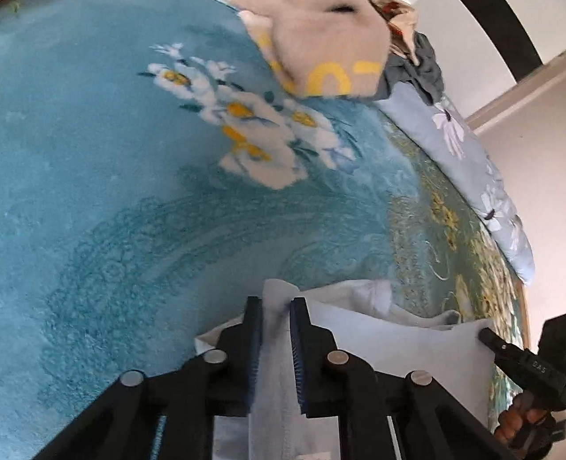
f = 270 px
Ranking the floral blanket at (70, 186) and pixel (454, 82) by depth, the farther comes out as pixel (454, 82).
The z-distance from the camera to the beige sweater at (326, 45) is 10 in.
Of pixel (206, 118) and pixel (307, 171), nearest the camera position is pixel (206, 118).
